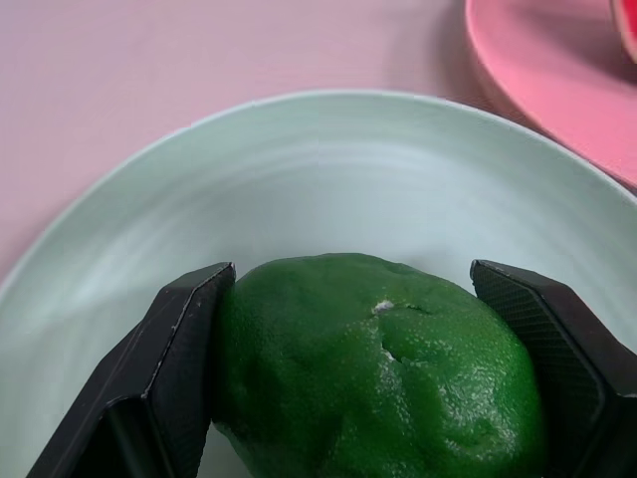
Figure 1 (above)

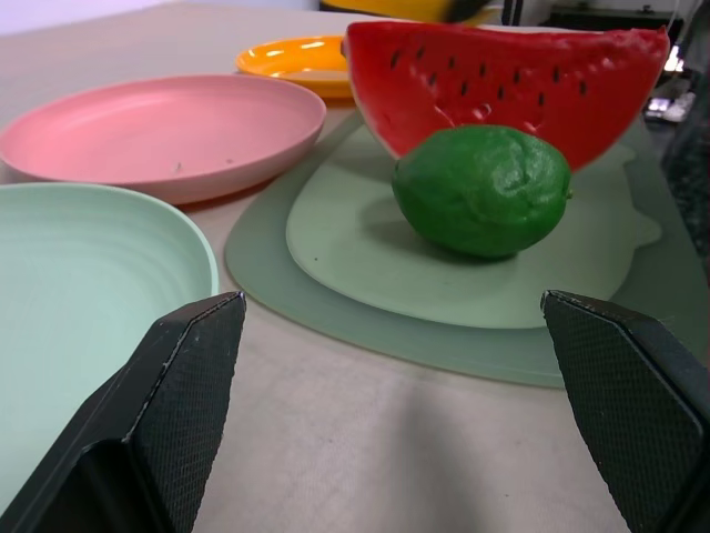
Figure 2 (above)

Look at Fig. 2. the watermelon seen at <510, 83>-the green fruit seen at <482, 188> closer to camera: green fruit
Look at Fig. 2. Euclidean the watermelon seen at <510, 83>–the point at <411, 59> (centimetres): 5.1
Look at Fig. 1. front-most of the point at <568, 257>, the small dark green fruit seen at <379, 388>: small dark green fruit seen at <379, 388>
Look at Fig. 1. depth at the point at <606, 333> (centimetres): 6.6
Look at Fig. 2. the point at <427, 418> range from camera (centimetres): 13.3
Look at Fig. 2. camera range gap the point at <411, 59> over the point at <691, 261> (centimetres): 3.1
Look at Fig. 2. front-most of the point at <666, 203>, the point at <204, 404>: point at <204, 404>
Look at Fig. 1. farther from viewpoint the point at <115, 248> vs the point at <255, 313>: point at <115, 248>
